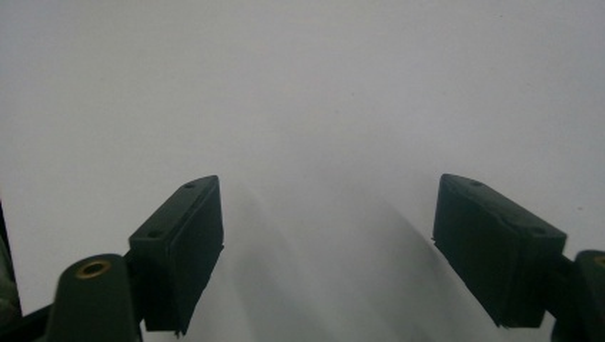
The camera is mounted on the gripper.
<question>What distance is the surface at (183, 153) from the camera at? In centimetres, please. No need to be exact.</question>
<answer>14 centimetres</answer>
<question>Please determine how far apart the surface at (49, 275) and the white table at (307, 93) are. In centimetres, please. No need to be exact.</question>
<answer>13 centimetres</answer>
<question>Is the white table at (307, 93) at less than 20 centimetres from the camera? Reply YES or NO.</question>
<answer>YES</answer>
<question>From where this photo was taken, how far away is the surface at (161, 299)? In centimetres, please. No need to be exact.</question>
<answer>6 centimetres</answer>
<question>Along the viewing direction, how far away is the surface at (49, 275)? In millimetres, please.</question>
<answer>115 millimetres</answer>
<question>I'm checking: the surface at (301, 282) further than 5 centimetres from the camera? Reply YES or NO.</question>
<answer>YES</answer>
